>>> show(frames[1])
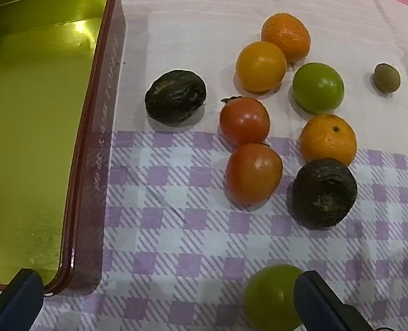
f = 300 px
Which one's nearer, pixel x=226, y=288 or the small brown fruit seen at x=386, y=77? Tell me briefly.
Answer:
pixel x=226, y=288
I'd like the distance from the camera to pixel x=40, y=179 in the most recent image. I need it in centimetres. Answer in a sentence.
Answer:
I'd estimate 17.5 cm.
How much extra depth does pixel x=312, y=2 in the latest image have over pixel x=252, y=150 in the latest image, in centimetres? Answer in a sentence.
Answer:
It's 10.6 cm farther away.
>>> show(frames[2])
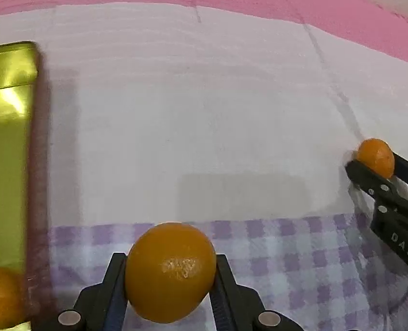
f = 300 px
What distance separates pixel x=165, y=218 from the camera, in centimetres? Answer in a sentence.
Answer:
It's 18.8 cm away.
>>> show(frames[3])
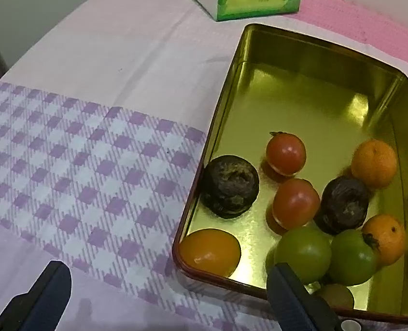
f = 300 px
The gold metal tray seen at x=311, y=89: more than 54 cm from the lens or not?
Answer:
No.
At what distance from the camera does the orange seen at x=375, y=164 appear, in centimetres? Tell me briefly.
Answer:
Roughly 20.6 cm.
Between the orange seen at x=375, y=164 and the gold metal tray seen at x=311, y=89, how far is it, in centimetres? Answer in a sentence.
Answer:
I get 10.8 cm.
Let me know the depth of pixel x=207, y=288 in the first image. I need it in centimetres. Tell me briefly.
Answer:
Roughly 15.3 cm.
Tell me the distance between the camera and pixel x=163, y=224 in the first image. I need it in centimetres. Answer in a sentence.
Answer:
I'd estimate 16.6 cm.
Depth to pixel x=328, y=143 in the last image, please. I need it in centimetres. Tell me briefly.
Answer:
Close to 24.5 cm.
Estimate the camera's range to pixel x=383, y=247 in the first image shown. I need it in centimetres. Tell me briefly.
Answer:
Close to 16.7 cm.
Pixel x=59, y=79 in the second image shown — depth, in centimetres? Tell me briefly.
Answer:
Close to 22.2 cm.
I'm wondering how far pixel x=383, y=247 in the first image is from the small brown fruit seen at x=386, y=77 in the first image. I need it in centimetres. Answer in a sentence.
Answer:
They're about 13.5 cm apart.
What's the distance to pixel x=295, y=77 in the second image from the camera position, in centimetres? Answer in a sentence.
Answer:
That's 28.4 cm.
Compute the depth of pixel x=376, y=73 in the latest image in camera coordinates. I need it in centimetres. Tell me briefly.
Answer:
Roughly 25.6 cm from the viewpoint.
